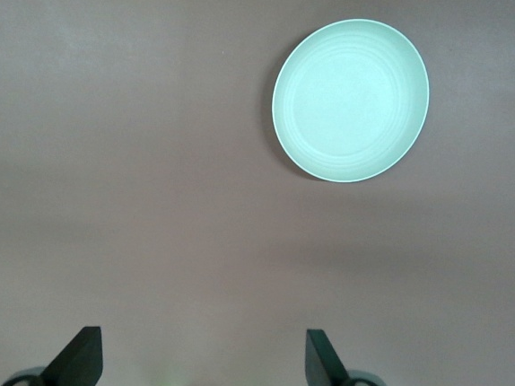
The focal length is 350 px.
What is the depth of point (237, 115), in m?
0.531
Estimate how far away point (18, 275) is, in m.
0.611
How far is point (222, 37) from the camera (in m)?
0.499
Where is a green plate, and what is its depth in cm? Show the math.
Pixel: (350, 100)
Endpoints: (350, 20), (350, 181)
Size in the image = 181 - 20 = 161 px
Actual size ~ 22.9 cm
Depth = focal length * actual size / size in the image = 350 * 22.9 / 161 = 49.8 cm
